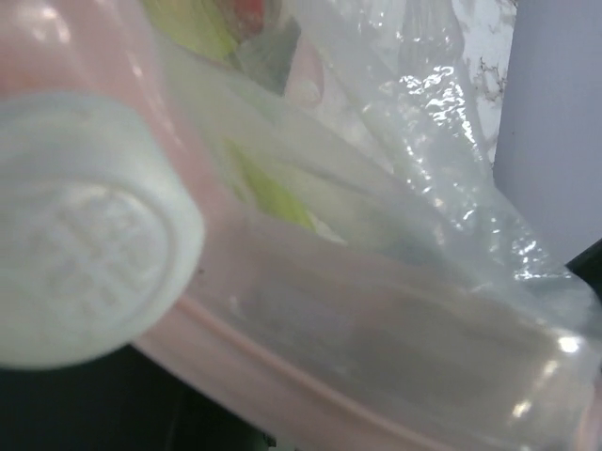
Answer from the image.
**At what distance from the camera does pixel (538, 113) appear?**
53.4 cm

**distance pixel (507, 163) and pixel (532, 27)**
19.1 cm

**please estimate depth for pixel (576, 244)**
54.4 cm

**Camera-to-pixel (532, 27) range?**
51.1 cm

